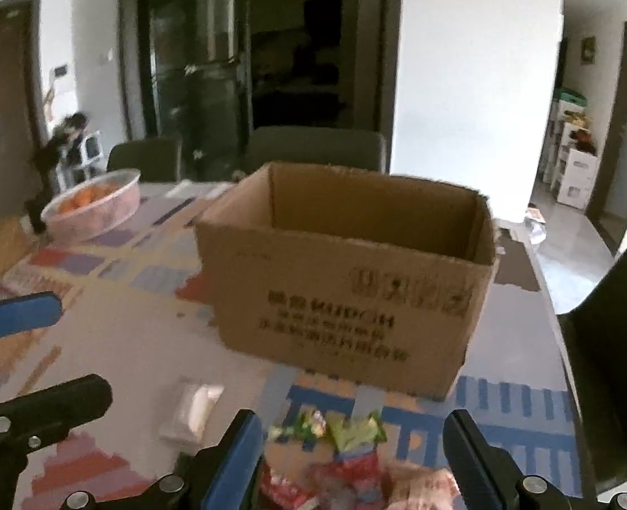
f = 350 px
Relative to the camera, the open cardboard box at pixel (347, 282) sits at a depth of 243 millimeters.
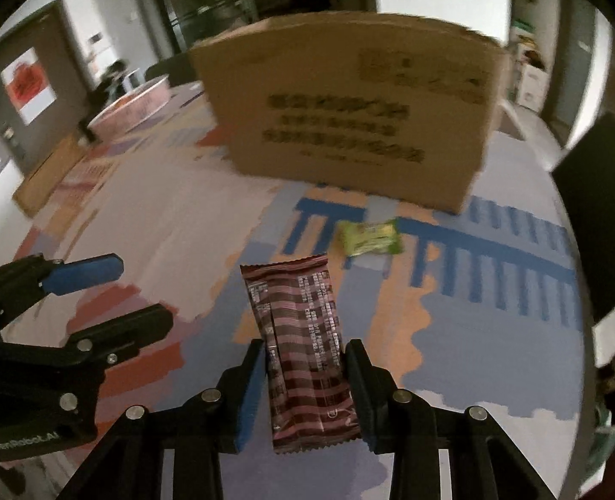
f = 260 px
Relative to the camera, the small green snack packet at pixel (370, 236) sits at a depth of 187 millimeters.
